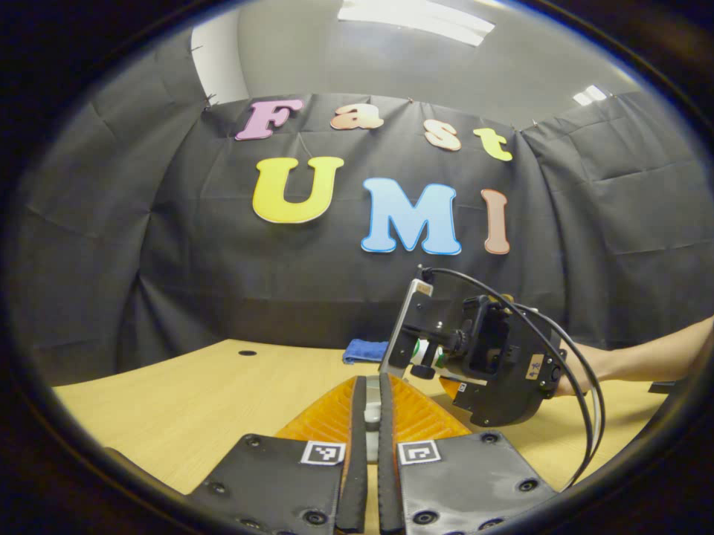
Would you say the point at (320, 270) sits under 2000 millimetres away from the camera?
Yep
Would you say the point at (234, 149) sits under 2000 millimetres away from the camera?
Yep
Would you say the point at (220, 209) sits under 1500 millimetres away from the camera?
Yep
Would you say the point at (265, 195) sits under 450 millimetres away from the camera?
Nope
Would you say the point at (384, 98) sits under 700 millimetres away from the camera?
Nope
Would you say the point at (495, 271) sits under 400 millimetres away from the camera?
Nope
